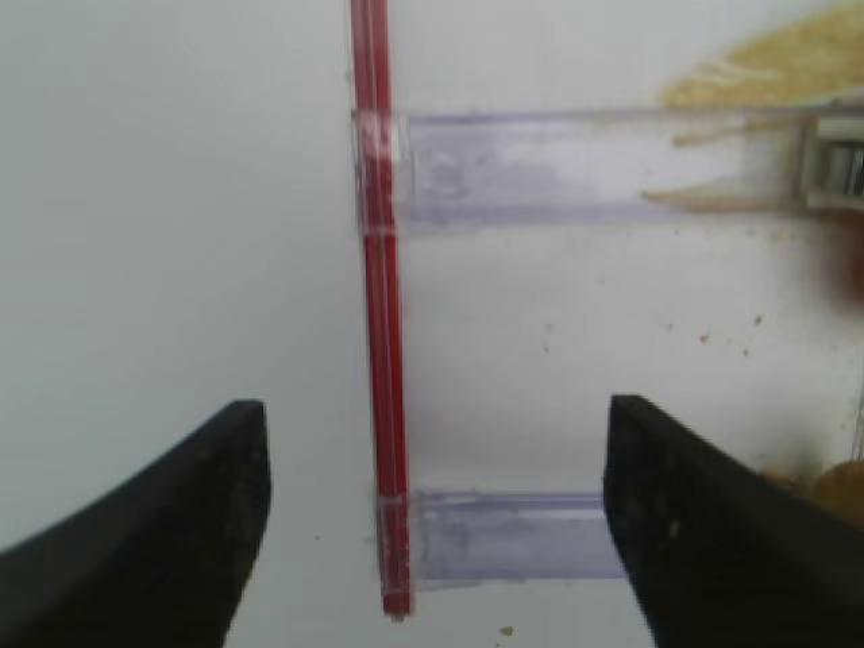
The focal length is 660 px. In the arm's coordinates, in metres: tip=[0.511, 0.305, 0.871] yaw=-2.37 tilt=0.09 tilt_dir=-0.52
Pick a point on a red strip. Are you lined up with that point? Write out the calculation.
Red strip: pixel (381, 339)
Spot straight below the gripper: (440, 289)
Error right in the image ≈ -0.020 m
Error up in the image ≈ -0.018 m
Image right, in the arm's axes = (cos(yaw), sin(yaw)) = (cos(-2.37), sin(-2.37)) = (-0.717, -0.697)
Image up, in the arm's axes = (-sin(yaw), cos(yaw)) = (0.697, -0.717)
Move = error right × image right + error up × image up = -0.020 × (-0.717, -0.697) + (-0.018) × (0.697, -0.717) = (0.002, 0.027) m
New position = tip + move = (0.511, 0.305) + (0.002, 0.027) = (0.513, 0.332) m
Distance to move = √(0.002² + 0.027²) = 0.027 m
Lined up (within 0.02 m)? 0.027 ≥ 0.02, so no
